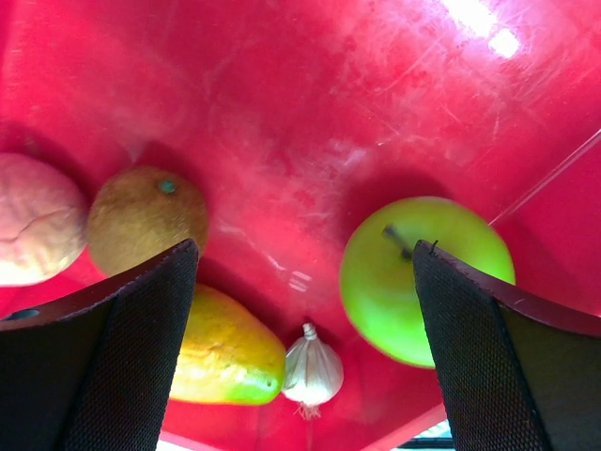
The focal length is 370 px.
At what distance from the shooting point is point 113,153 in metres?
0.192

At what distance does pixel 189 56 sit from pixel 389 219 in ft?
0.387

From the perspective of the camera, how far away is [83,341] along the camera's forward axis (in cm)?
7.7

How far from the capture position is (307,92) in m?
0.172

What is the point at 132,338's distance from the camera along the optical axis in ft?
0.322

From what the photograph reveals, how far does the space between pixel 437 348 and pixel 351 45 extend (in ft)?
0.422

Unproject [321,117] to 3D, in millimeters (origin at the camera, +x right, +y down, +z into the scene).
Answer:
(8, -54, 179)

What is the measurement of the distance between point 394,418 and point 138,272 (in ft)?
0.575

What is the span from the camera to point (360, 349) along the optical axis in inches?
10.23

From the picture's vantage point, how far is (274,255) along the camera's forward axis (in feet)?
0.744

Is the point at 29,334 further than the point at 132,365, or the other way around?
the point at 132,365

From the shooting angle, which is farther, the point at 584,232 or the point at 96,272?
the point at 96,272

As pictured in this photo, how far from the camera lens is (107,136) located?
18.7 centimetres

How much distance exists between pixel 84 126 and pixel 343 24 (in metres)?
0.136

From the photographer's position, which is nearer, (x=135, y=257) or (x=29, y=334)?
(x=29, y=334)

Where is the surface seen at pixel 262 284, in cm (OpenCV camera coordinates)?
(-2.8, 3.7, 24.0)

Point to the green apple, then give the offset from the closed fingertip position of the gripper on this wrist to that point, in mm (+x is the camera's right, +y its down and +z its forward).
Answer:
(383, 291), offset (36, 11, 13)

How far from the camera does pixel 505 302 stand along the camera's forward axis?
0.088 m
